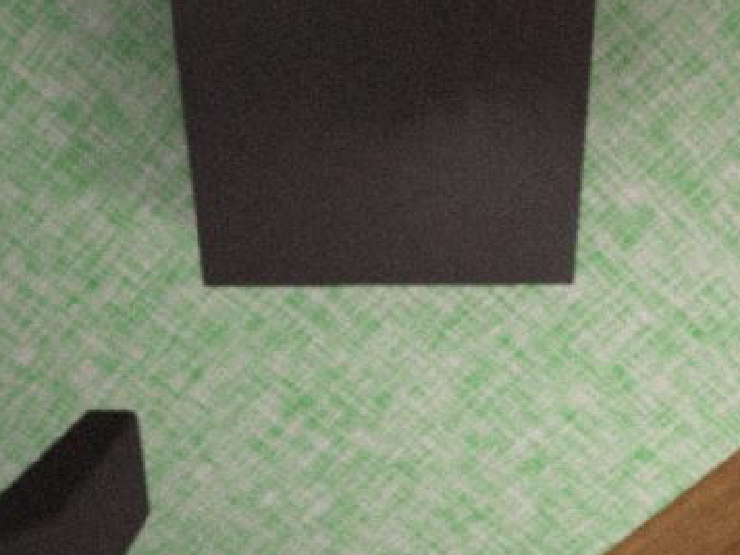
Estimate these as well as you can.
Query: Need the left-right offset of the box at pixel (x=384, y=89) wrt the fingertips.
Result: 35 mm to the left
Query: tcp to the box along the approach axis, how far
Result: 297 mm
Query: What's the distance from my viewpoint to point (x=426, y=239)?
Result: 403 mm
Query: Using the camera on the wrist, should the hand be nudged up or down to point right at the box?
Result: Up
